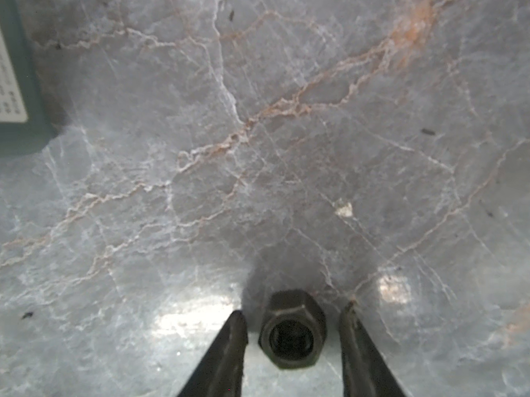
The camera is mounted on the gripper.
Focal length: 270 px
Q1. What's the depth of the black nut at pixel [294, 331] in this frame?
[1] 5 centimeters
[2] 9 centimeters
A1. 2

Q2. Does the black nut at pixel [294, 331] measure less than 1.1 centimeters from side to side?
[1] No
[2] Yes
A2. 1

